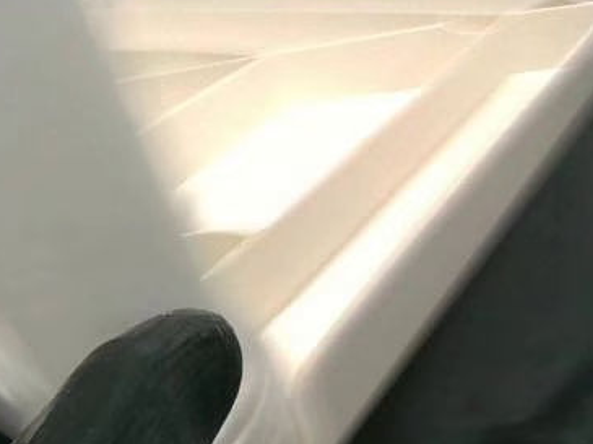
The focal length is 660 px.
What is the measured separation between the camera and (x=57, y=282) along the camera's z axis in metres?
0.099

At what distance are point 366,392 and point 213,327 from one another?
78 millimetres

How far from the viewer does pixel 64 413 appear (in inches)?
2.72

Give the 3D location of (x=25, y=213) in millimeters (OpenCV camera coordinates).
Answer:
(-37, -1, 96)

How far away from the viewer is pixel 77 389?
74 millimetres

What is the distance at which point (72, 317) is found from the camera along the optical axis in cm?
10.0

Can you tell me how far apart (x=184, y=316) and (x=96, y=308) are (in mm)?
16

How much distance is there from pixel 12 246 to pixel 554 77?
206mm

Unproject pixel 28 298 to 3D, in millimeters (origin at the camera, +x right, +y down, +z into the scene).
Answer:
(-38, 11, 97)

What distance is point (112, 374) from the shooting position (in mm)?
75

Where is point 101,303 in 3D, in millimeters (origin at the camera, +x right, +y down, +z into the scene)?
(-29, 12, 101)

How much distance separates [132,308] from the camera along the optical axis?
103mm

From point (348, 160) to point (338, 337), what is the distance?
0.066m

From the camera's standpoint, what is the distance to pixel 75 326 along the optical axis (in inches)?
3.95

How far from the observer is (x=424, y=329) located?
0.182m

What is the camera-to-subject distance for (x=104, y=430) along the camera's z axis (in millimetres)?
66
